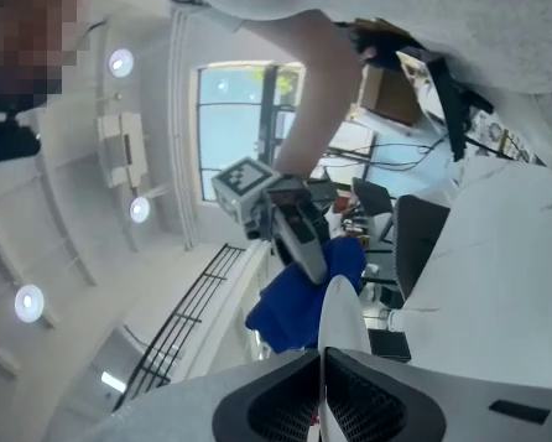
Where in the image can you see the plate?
[336, 338]

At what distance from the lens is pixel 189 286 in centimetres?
457.0

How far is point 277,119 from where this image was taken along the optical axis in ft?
14.092

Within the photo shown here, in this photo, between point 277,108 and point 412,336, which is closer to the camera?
point 412,336

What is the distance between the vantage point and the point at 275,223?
22.6 cm

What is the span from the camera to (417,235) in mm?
456

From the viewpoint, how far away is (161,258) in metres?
5.237

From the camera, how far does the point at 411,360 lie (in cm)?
30.6

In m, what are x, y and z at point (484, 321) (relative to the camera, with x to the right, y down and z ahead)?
(0.335, 0.151, 0.157)

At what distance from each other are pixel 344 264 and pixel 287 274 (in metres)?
0.066

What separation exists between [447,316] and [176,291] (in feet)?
17.306

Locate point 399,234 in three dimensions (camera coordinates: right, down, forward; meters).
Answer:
(0.344, 0.028, 0.455)

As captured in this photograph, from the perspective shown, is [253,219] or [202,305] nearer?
[253,219]

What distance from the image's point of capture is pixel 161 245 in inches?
221.37

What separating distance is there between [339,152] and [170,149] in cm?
398.2

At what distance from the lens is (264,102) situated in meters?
4.161

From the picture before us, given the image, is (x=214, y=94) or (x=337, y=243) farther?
(x=214, y=94)

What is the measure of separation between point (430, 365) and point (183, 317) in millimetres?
4267
